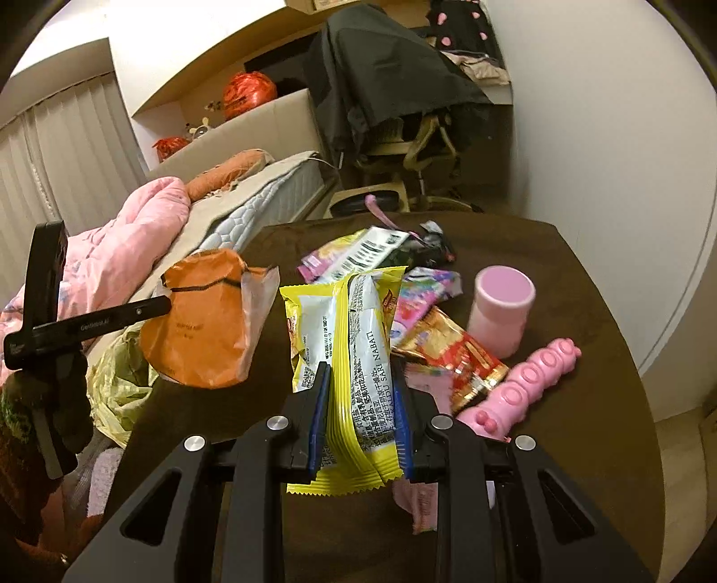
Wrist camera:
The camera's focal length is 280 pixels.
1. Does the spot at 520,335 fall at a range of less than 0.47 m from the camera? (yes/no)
Yes.
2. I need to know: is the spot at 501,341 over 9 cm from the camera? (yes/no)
Yes.
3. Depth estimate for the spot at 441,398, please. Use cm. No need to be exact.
About 18 cm.
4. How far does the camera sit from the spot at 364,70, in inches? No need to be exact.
About 28 in.
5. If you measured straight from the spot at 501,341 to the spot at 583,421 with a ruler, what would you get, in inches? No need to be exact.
About 4 in.
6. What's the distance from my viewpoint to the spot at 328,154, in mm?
About 1242 mm.
